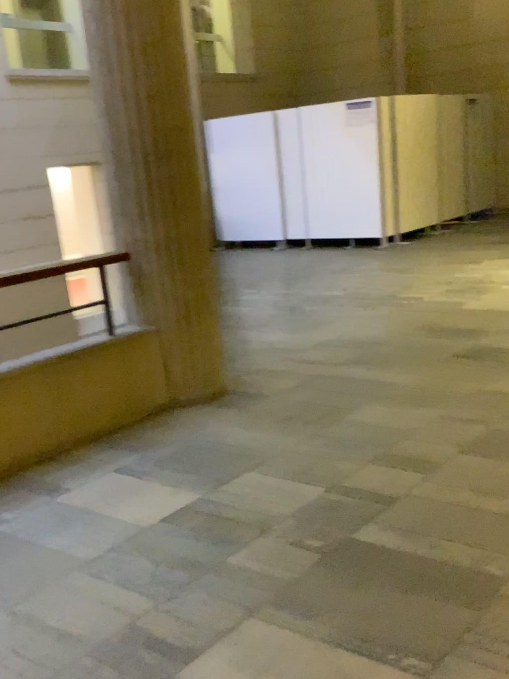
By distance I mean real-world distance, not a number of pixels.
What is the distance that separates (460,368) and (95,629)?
3.03 metres

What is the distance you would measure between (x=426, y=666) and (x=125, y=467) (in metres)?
2.05

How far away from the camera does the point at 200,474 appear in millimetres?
3681

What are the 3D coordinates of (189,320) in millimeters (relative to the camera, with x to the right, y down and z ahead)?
(-380, -112, 4706)

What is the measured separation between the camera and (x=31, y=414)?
4.03 meters

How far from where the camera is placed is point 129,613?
255 centimetres

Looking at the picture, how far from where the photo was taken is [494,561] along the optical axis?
266 cm

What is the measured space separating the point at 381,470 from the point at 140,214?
2.00 m

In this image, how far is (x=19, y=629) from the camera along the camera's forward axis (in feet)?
8.28

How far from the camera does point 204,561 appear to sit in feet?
9.39

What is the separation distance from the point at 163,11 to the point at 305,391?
2.21 meters

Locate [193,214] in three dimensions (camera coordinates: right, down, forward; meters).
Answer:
(-0.35, -0.71, 4.63)

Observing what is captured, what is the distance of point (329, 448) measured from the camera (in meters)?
3.83

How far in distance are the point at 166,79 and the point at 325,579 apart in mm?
2882

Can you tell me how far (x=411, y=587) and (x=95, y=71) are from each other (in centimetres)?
323

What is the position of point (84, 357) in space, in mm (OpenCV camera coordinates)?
(-908, 99, 4287)

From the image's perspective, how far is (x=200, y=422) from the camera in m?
4.39

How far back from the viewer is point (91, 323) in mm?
4625
